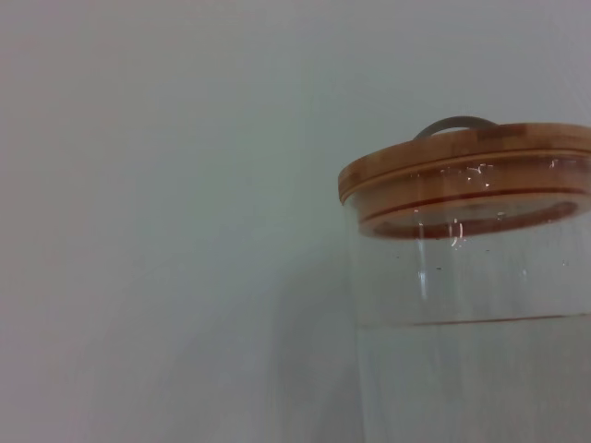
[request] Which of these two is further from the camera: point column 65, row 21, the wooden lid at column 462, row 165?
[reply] Point column 65, row 21 is more distant.
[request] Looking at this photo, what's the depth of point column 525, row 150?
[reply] It's about 263 millimeters away.
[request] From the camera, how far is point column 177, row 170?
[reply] That's 437 millimeters.
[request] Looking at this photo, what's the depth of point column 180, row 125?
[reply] Point column 180, row 125 sits about 446 millimeters away.
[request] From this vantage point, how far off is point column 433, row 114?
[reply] It's roughly 467 millimeters from the lens.
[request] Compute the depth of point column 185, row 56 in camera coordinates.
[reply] Depth: 461 millimeters.
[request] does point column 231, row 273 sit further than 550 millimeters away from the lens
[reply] no
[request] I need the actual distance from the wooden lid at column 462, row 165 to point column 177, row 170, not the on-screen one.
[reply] Straight line: 239 millimeters.
